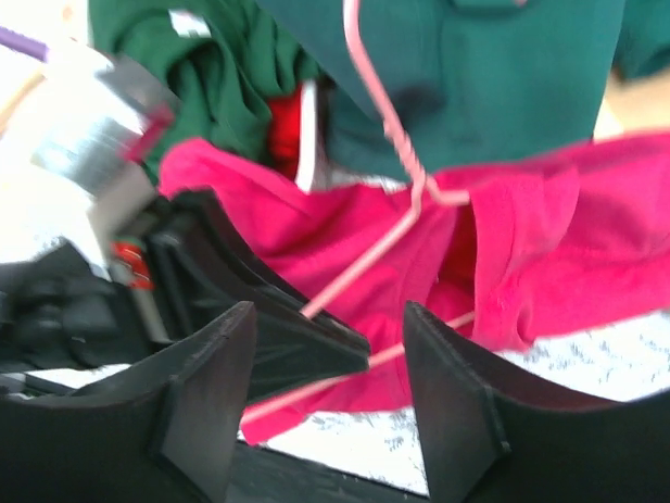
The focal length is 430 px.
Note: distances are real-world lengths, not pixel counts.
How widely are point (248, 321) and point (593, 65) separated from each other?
0.878ft

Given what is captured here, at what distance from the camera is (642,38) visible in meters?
0.271

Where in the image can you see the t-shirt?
(550, 252)

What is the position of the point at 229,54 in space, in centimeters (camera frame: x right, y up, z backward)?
(-7.6, 14.2, -30.8)

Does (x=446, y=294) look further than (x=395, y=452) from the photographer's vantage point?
No

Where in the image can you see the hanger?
(389, 122)

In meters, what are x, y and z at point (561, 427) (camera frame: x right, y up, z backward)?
(0.025, -0.019, -0.046)

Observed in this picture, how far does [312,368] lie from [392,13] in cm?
19.5

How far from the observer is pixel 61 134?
0.457 ft

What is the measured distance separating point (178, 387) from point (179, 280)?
106 mm

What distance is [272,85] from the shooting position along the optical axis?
304 millimetres

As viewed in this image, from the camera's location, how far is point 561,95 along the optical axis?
0.916ft

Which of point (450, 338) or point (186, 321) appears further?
point (186, 321)

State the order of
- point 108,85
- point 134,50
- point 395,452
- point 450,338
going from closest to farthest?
point 450,338
point 108,85
point 134,50
point 395,452

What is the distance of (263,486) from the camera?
0.398m

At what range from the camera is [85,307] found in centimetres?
18.3

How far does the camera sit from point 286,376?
21.6 cm

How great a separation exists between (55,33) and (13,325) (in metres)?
0.523

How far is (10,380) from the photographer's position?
0.540 metres
